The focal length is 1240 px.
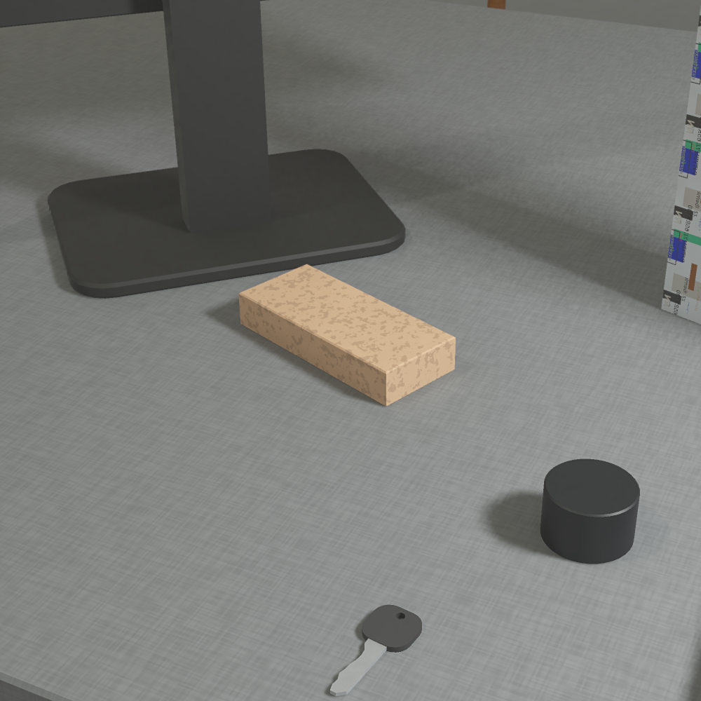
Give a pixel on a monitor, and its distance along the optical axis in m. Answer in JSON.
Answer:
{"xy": [215, 171], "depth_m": 0.797}

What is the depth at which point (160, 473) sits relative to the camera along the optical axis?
0.606m

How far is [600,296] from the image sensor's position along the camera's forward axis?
75.2cm

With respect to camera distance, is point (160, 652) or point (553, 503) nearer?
point (160, 652)

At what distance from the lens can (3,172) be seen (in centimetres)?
93.2

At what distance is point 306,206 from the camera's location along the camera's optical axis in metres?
0.847

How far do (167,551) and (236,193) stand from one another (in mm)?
318

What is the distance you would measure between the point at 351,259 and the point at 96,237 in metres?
0.167

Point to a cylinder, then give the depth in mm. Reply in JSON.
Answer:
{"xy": [589, 511], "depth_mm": 532}

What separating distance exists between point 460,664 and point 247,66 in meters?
0.421

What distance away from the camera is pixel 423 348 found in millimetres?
661

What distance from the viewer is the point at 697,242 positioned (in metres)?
0.701

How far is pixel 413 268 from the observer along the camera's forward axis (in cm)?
78.7

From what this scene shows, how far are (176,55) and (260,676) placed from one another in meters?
0.409

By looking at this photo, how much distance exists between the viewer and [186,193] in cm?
80.0

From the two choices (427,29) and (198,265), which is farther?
(427,29)

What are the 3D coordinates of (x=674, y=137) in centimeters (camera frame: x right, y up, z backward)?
(25.3, 16.7, -97.2)

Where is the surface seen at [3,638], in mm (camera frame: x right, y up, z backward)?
(-142, -118, -510)
